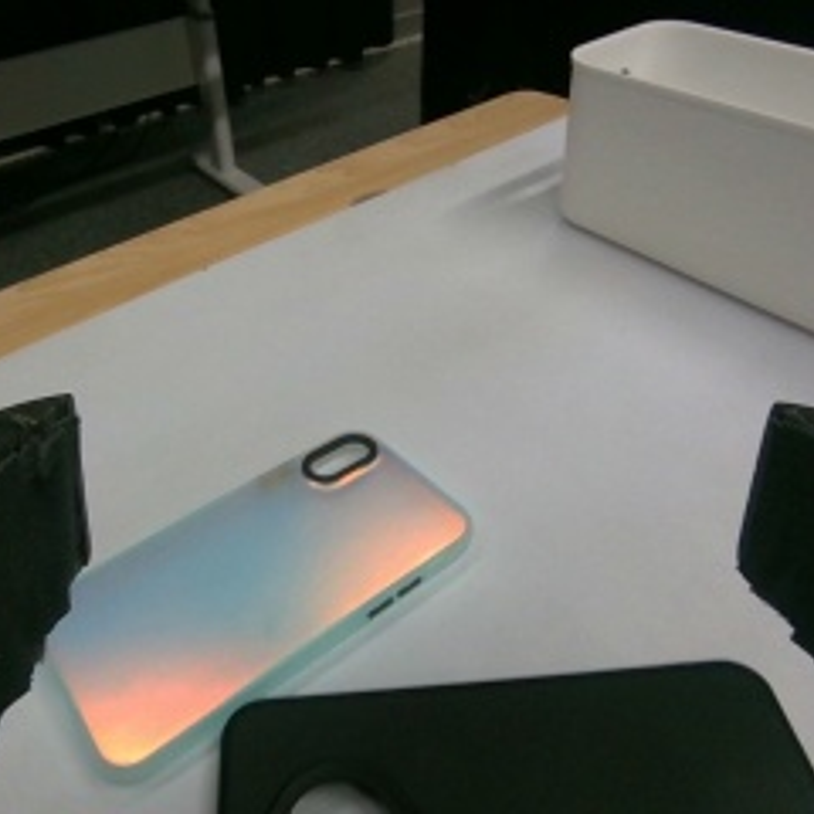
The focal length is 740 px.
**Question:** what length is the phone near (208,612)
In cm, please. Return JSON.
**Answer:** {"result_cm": 14.5}

